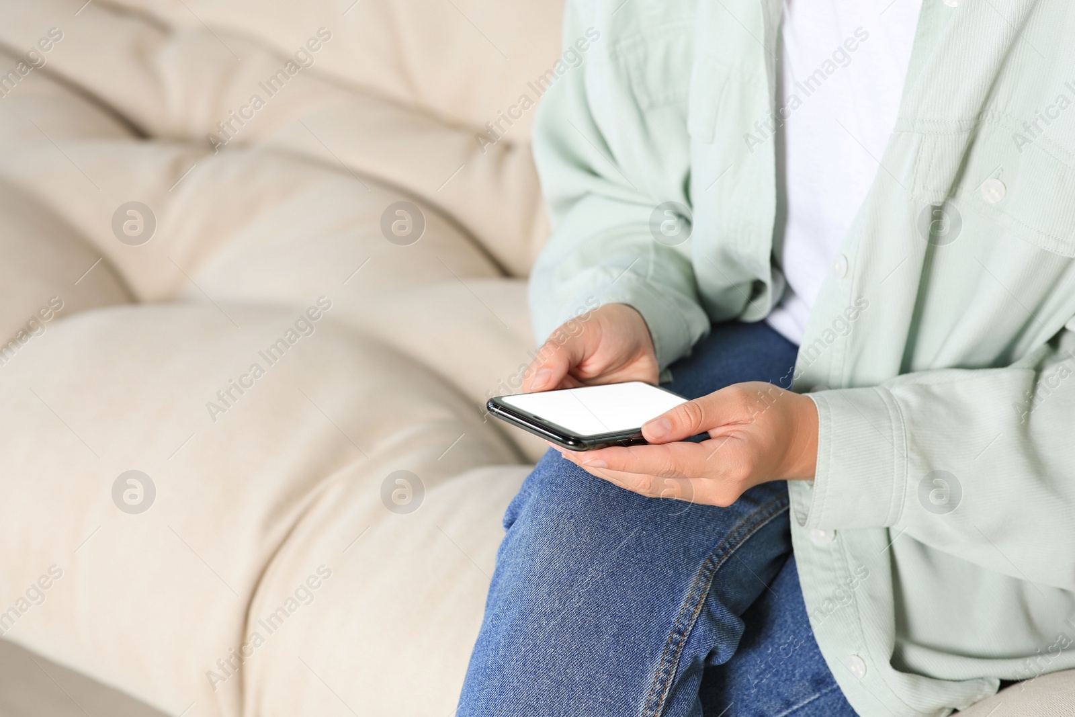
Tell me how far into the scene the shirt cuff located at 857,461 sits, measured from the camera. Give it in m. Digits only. 0.724
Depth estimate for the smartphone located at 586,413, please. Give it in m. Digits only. 0.742
